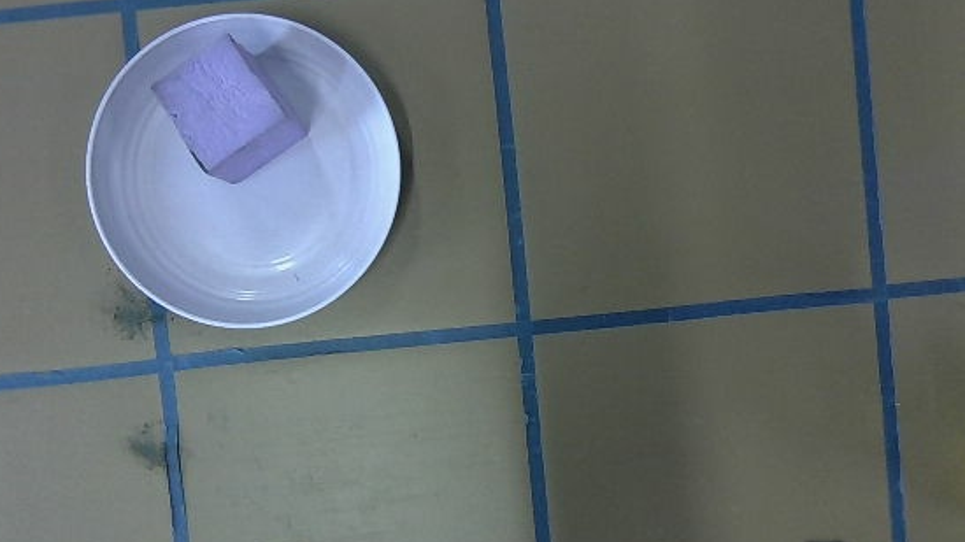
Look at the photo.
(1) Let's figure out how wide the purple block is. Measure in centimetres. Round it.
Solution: 6 cm
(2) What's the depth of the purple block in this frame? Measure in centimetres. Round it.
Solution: 48 cm
